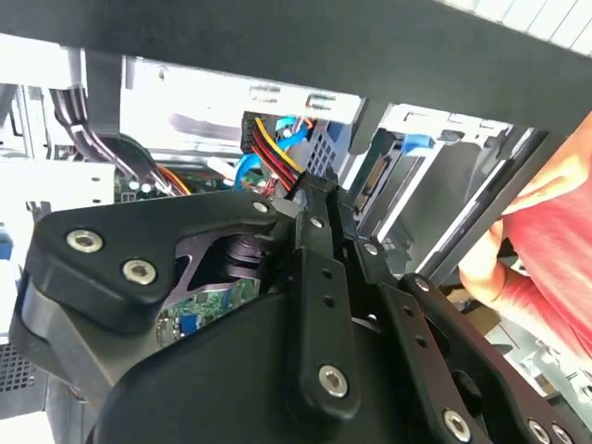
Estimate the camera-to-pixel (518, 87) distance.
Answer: 15.7 cm
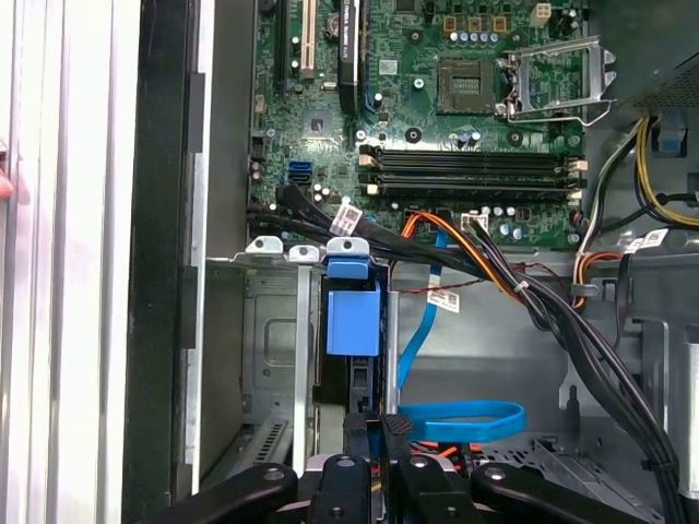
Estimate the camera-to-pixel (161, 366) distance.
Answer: 16.2 cm
